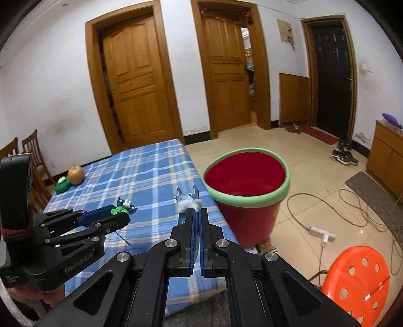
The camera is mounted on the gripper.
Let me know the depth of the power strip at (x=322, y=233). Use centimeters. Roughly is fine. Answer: Approx. 60 cm
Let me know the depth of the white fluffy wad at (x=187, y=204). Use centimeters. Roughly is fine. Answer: Approx. 12 cm
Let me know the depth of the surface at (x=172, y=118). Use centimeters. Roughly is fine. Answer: Approx. 182 cm
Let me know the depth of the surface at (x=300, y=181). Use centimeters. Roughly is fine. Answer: Approx. 106 cm
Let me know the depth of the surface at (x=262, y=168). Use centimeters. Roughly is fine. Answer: Approx. 46 cm
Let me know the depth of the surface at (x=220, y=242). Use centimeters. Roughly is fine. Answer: Approx. 8 cm
